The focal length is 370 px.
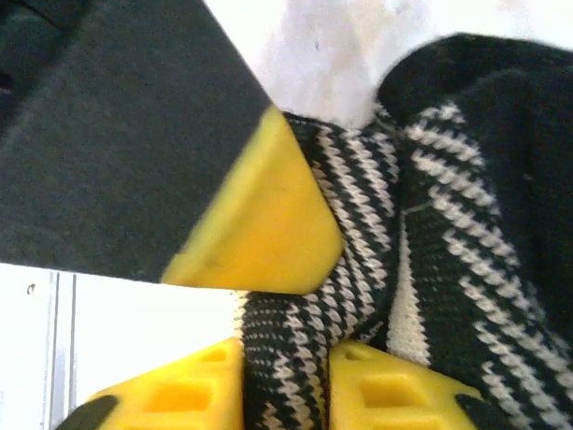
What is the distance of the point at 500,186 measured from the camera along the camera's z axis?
6.4 centimetres

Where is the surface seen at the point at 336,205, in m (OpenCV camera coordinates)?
(0.011, -0.002, 0.082)

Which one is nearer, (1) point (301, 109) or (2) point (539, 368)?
(2) point (539, 368)

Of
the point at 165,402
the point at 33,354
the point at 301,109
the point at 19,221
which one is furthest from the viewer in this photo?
the point at 33,354

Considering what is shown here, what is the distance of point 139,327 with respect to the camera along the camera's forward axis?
174 millimetres

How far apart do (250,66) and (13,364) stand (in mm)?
309

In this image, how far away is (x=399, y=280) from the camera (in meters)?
0.082

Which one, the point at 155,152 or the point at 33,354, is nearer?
the point at 155,152

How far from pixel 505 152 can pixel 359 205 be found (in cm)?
2.9

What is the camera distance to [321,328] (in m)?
0.080

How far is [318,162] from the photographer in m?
0.080

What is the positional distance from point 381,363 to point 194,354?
0.040m

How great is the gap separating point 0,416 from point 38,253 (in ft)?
1.153

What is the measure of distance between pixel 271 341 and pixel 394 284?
30mm

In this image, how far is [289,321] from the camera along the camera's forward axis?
80 mm

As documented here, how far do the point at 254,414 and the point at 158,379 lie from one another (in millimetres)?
22

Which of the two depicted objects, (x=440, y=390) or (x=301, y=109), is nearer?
(x=440, y=390)

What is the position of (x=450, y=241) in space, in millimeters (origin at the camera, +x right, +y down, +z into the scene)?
(31, 5, 69)

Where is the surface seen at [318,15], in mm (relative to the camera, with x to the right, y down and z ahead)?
(11, -72, 132)

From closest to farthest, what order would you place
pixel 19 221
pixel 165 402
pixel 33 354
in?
pixel 19 221
pixel 165 402
pixel 33 354

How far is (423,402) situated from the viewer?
0.220 ft

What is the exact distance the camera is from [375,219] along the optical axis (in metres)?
0.081

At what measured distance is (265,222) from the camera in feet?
0.224
